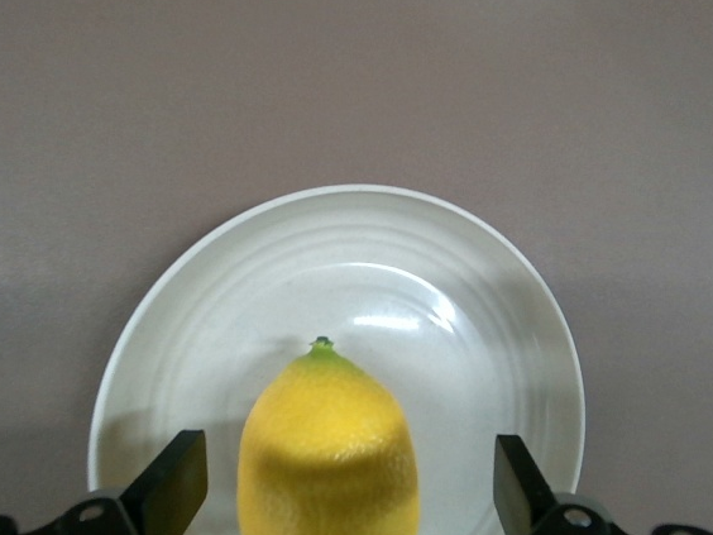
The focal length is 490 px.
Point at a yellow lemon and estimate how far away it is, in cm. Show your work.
Pixel: (326, 433)
Edge pixels: (239, 454), (415, 454)
Apparent size = 415 - 239 = 176 px
Actual size ≈ 5.8 cm
Depth = focal length · actual size / apparent size = 490 · 5.8 / 176 = 16.1 cm
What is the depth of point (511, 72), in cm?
24.0
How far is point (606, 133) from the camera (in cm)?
25.6
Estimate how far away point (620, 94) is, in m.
0.260
